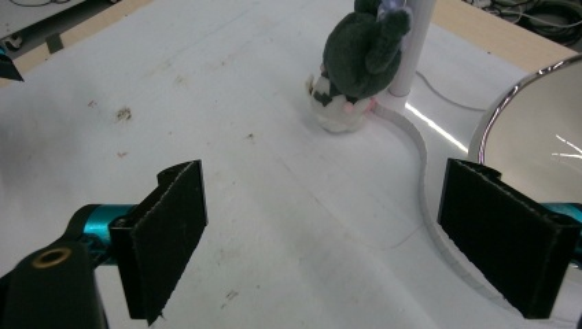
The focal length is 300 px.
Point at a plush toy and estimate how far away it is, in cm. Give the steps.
Position in the image: (363, 52)
Edge pixels: (325, 47), (392, 79)
Apparent span = √((392 − 325)² + (79 − 47)²) = 74 px
Physical span ≈ 5.4 cm
Depth = focal length × physical span / apparent span = 300 × 5.4 / 74 = 21.9 cm
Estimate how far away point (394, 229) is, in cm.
23.3
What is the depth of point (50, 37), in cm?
45.6
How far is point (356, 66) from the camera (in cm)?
20.8
